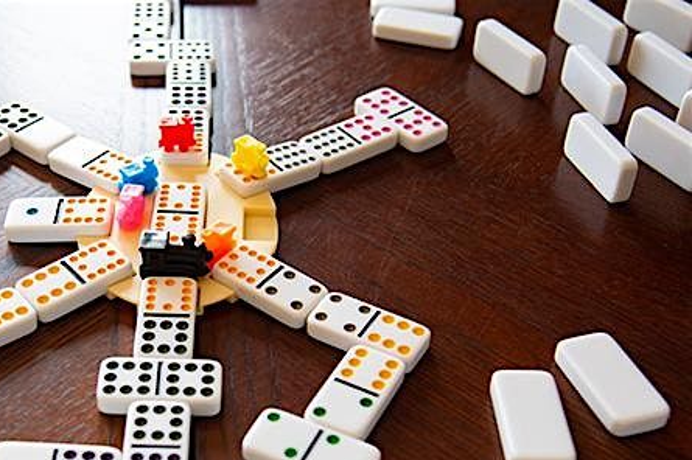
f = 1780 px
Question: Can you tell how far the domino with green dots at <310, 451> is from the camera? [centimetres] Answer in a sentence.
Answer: From where the picture was taken, the domino with green dots at <310, 451> is about 65.1 centimeters away.

